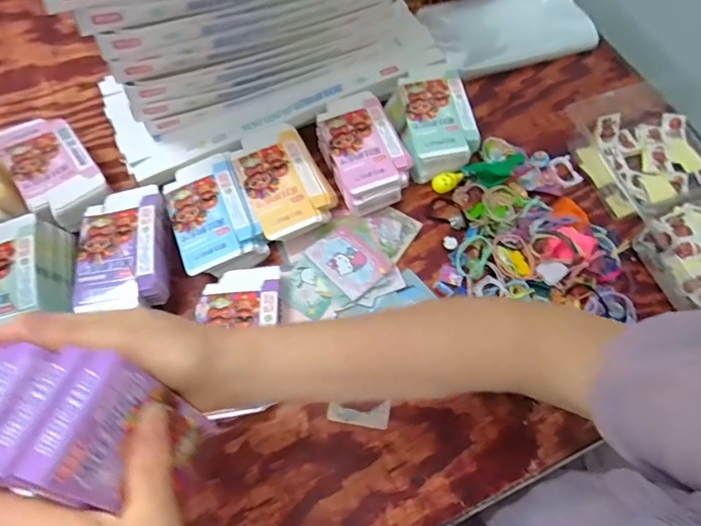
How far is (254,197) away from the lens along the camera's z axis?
0.55m

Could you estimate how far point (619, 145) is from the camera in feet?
1.98

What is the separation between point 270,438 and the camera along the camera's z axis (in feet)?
1.54

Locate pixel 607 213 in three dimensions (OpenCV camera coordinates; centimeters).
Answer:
(32.1, -6.1, 57.3)

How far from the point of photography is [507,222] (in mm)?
554

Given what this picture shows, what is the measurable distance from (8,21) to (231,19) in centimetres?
50.4

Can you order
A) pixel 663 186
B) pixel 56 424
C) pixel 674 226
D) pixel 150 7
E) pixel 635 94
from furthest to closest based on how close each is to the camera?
1. pixel 635 94
2. pixel 663 186
3. pixel 674 226
4. pixel 150 7
5. pixel 56 424

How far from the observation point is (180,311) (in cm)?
53.4

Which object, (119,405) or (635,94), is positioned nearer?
(119,405)

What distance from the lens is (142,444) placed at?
24.4 cm

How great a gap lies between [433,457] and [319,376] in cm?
21.7

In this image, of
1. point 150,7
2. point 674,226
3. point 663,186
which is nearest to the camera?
point 150,7

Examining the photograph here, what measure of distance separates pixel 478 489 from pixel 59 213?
55.2 centimetres

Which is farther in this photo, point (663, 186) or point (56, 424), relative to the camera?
point (663, 186)

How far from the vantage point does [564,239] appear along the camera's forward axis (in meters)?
0.50

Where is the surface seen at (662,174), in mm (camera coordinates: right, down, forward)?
(401, -114, 590)

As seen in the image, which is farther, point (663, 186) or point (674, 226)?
point (663, 186)

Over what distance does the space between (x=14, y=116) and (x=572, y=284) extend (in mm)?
785

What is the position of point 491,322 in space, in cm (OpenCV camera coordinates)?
(9.8, 4.1, 31.9)

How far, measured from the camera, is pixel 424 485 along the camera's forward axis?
0.45m

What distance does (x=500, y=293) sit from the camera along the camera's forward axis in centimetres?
52.3

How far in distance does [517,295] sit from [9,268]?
0.56 metres

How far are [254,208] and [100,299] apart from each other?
19.1 cm
